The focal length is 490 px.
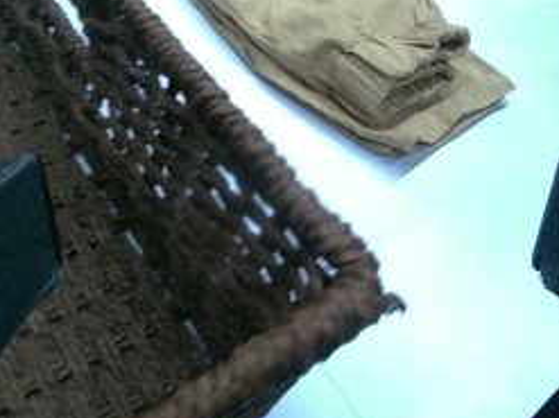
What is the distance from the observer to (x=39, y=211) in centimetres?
8.2

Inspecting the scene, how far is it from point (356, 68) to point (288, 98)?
0.048 m

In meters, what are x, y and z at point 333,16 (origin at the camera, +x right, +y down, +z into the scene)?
(0.034, -0.121, 0.313)

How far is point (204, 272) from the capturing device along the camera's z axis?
16.7 centimetres

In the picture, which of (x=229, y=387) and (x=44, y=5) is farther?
(x=44, y=5)

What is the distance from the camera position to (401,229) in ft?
0.880

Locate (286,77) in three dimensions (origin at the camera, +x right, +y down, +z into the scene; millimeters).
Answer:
(4, -82, 309)

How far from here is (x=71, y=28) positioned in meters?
0.219

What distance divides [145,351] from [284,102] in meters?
0.176

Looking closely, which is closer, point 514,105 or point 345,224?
point 345,224

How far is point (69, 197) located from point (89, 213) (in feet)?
0.044

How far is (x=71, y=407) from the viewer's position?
0.181m

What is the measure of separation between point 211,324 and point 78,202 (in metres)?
0.094

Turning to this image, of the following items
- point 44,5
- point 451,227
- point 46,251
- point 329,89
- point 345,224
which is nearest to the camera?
point 46,251

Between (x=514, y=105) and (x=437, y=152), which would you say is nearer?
(x=437, y=152)

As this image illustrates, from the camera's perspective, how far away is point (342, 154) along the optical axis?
0.292m

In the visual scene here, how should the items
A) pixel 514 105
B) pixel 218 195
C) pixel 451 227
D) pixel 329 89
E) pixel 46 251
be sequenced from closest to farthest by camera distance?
pixel 46 251
pixel 218 195
pixel 451 227
pixel 329 89
pixel 514 105

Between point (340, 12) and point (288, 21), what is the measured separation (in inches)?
1.79

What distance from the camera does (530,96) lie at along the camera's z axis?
1.196ft

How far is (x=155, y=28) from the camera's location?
0.145 meters

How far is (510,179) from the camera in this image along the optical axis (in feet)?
1.016

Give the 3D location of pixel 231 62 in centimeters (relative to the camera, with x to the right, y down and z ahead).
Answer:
(-3.1, -9.6, 32.1)

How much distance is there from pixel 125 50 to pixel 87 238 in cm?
9.5
